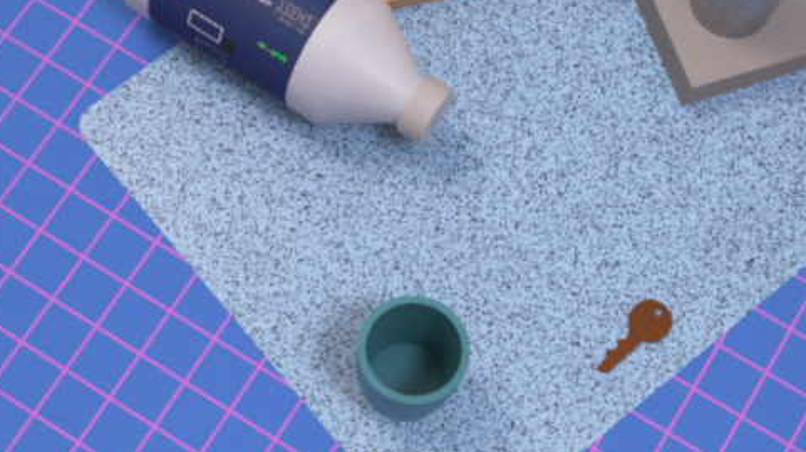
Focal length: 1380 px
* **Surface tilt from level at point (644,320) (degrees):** 0
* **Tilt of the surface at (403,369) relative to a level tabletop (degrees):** 0
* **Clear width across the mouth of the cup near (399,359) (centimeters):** 4.2
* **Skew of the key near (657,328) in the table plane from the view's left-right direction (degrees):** 44
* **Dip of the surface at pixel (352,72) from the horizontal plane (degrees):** 43
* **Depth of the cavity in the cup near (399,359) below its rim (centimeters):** 5.2
